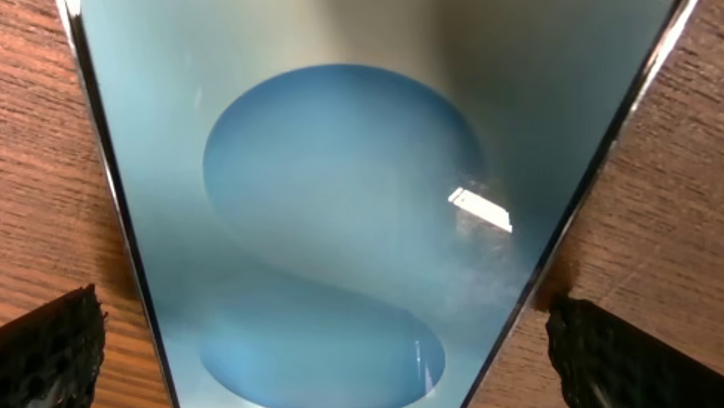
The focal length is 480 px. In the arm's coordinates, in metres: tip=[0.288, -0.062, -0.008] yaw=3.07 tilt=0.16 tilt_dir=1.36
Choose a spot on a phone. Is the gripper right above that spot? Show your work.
Phone: pixel (371, 51)
Going straight down, the gripper lands at: (333, 307)
Gap right in the picture ≈ 0.005 m
Gap up in the picture ≈ 0.057 m
Picture right, in the arm's axes = (cos(yaw), sin(yaw)) = (cos(3.07), sin(3.07)) = (-0.997, 0.072)
Picture up, in the arm's axes = (-sin(yaw), cos(yaw)) = (-0.072, -0.997)
Move = gap right * picture right + gap up * picture up = 0.005 * (-0.997, 0.072) + 0.057 * (-0.072, -0.997) = (-0.009, -0.056) m
Target = tip + move = (0.288, -0.062) + (-0.009, -0.056) = (0.279, -0.118) m
Distance to move = sqrt((-0.009)^2 + (-0.056)^2) = 0.057 m
Lined up (within 0.02 m)? 0.057 >= 0.02, so no
